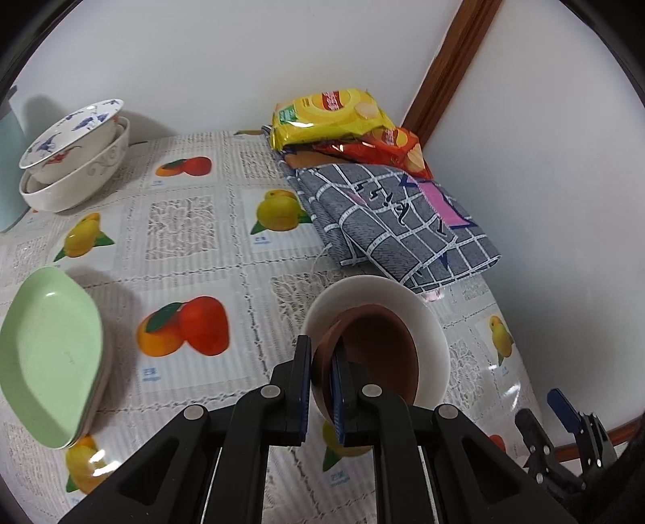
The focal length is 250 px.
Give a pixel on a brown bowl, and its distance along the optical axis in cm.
(375, 355), 13.2 centimetres
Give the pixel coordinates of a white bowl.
(427, 315)
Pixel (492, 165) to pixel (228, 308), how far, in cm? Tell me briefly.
Straight line: 52.2 centimetres.
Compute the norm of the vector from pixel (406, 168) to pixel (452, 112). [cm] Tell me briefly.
26.1 centimetres or so.
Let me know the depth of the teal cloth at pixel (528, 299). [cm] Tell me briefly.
I don't see the teal cloth anywhere in the frame.
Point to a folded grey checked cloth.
(395, 218)
